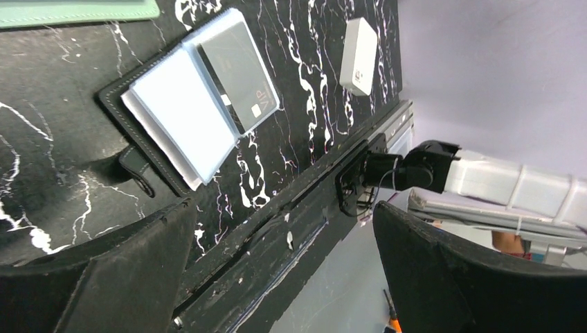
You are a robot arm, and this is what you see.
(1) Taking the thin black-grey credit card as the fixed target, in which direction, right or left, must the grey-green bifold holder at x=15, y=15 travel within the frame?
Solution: right
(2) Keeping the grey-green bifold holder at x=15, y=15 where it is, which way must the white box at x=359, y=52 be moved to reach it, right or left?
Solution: left
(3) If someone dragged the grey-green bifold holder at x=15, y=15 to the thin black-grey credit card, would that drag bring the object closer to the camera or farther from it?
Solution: farther
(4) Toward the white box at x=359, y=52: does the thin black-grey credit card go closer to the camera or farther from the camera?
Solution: farther
